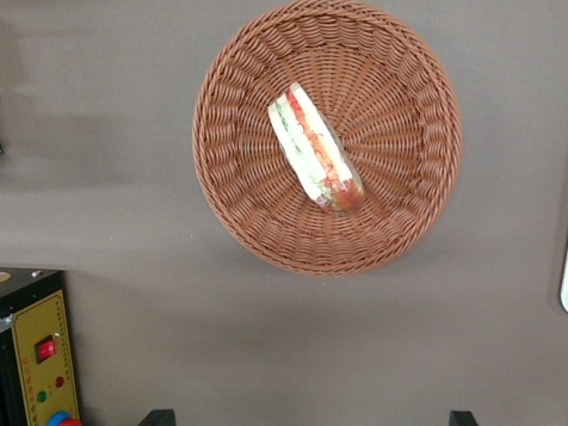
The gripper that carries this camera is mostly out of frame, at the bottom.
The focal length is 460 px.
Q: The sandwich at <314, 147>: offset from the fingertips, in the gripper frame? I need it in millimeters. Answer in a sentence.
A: In the gripper's frame, the offset from the fingertips to the sandwich at <314, 147> is 22mm to the left, 123mm up and 324mm forward.
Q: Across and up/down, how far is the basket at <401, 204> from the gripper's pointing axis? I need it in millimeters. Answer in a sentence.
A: The alignment correction needed for the basket at <401, 204> in the tool frame is 76mm to the right and 64mm up.
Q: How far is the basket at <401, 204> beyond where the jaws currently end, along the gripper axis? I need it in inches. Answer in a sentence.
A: Along the tool axis, the basket at <401, 204> sits beyond the tool tip by 16.1in.
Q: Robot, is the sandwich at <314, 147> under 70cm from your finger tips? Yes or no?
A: Yes.
